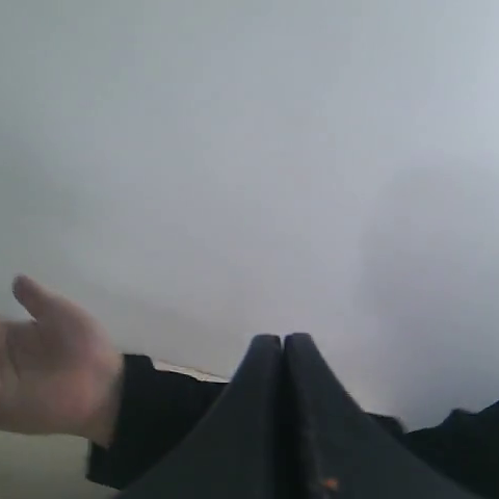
(1) Hooking the black sleeve at x=163, y=404 and towing it leftward across the picture would take it which way, toward the centre or away from the centre?
Solution: Away from the centre
(2) If I widen the canvas only on the side opposite where the black sleeve at x=163, y=404 lies relative to the gripper, do I extend the left or right edge?
Solution: Right
